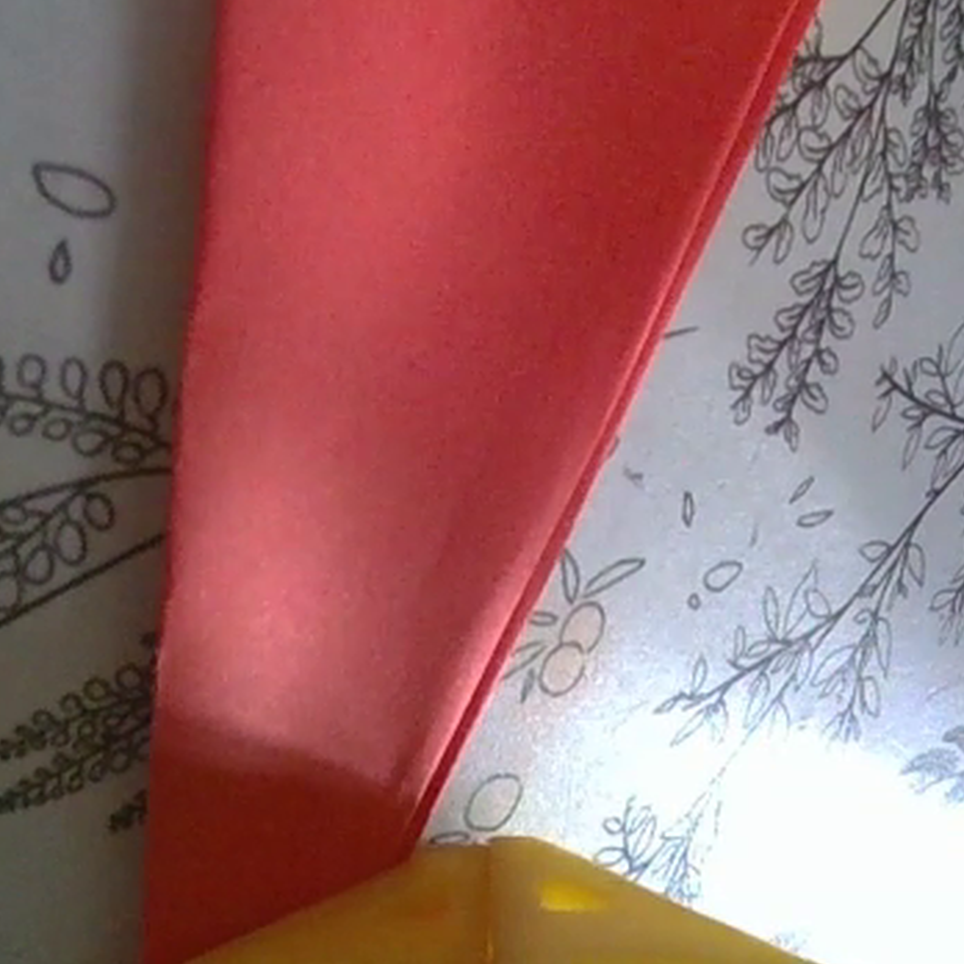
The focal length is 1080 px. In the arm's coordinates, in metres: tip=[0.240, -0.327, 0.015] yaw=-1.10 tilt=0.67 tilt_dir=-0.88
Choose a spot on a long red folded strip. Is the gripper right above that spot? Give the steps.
Long red folded strip: at (405, 339)
Spot straight below the gripper: (481, 893)
Gap right in the picture ≈ -0.007 m
Gap up in the picture ≈ 0.050 m
Picture right, in the arm's axes = (cos(yaw), sin(yaw)) = (cos(-1.10), sin(-1.10)) = (0.454, -0.891)
Picture up, in the arm's axes = (-sin(yaw), cos(yaw)) = (0.891, 0.454)
Move = gap right × picture right + gap up × picture up = -0.007 × (0.454, -0.891) + 0.050 × (0.891, 0.454) = (0.041, 0.029) m
Target = tip + move = (0.240, -0.327) + (0.041, 0.029) = (0.281, -0.298) m
Distance to move = √(0.041² + 0.029²) = 0.050 m
Lined up (within 0.02 m)? 0.050 ≥ 0.02, so no
